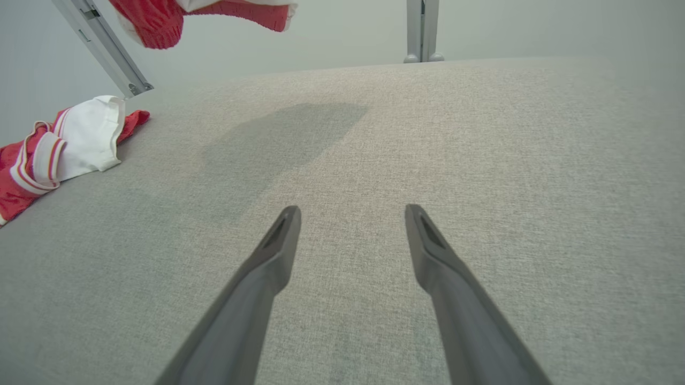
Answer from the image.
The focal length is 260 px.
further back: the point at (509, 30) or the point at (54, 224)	point at (509, 30)
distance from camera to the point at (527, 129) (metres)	0.249
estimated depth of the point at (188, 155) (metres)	0.319
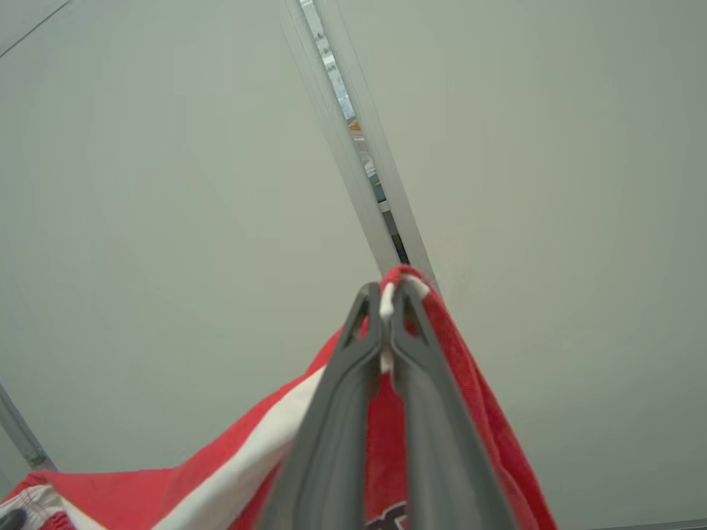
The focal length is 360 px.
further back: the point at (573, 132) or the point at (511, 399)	point at (511, 399)
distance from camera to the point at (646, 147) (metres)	0.464
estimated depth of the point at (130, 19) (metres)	0.597
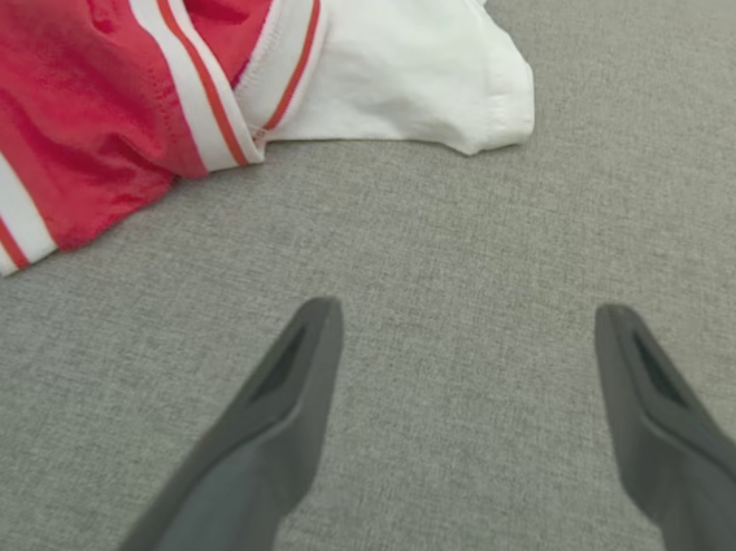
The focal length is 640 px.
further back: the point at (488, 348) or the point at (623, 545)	point at (488, 348)
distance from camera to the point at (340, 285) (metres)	0.202
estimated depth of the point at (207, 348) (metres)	0.188
